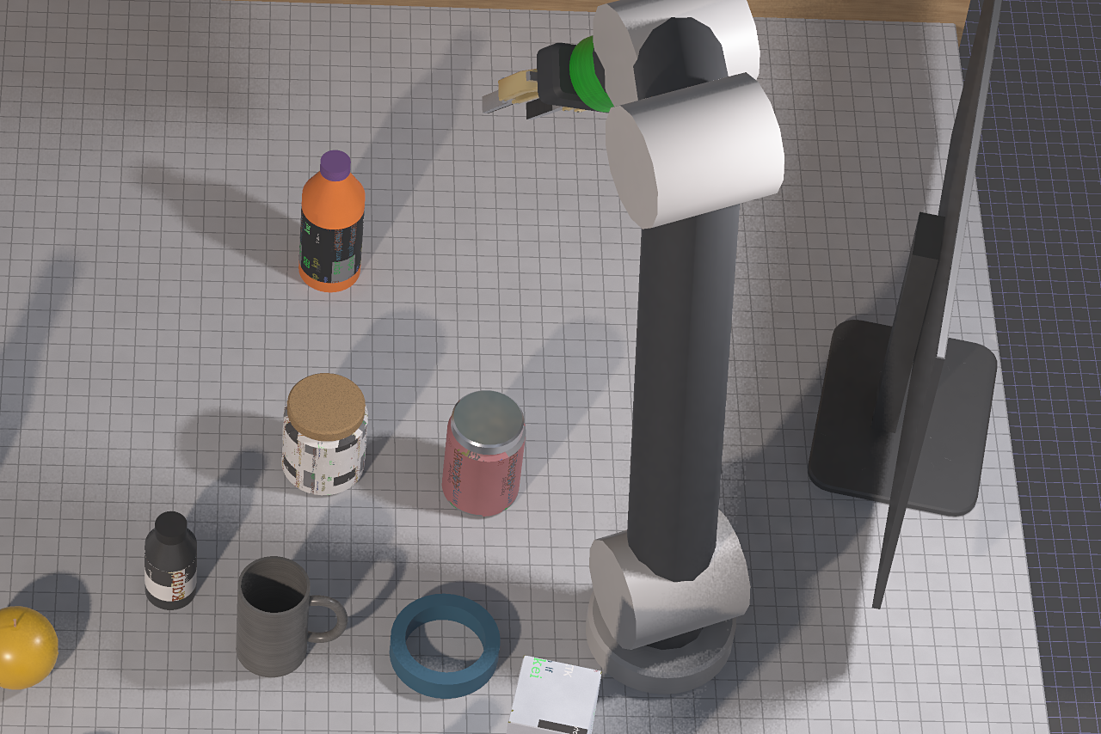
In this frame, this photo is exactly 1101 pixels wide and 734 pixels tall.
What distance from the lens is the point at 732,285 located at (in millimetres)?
3364

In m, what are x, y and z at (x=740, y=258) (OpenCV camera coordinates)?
(0.196, -0.112, 4.008)

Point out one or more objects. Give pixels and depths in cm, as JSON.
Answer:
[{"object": "bottle", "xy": [331, 225], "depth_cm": 385.3}, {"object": "mug", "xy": [278, 616], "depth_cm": 356.3}]

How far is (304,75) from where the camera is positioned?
411.7 cm

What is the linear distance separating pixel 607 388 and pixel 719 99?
698 mm

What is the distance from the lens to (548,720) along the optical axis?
3.39 metres

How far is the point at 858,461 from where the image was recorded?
151.29 inches

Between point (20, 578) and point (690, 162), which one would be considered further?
point (20, 578)

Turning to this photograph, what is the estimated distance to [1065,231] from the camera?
498.2 centimetres

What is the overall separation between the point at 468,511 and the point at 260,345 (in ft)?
0.95

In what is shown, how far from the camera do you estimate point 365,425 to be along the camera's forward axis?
373.2 cm

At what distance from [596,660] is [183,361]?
20.94 inches

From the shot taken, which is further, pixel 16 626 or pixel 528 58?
pixel 528 58

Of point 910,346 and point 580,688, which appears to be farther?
point 910,346

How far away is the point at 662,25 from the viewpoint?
135.64 inches

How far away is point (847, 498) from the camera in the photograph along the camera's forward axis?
3.83 metres

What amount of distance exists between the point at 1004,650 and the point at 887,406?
27.8 cm

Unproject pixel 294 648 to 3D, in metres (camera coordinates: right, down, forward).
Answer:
(-0.238, 0.262, 3.617)
